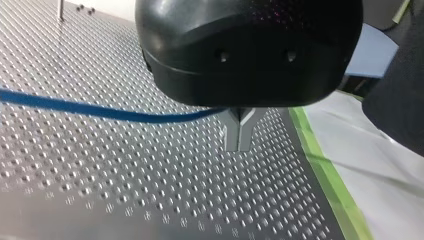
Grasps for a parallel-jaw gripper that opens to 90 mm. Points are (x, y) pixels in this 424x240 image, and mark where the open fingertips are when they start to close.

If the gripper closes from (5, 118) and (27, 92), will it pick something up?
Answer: No

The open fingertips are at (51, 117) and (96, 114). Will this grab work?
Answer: No

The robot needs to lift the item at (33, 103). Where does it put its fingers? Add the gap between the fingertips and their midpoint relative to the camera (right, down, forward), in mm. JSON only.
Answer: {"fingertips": [[96, 126], [103, 111]], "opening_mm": 41, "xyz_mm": [-162, -15, 428]}

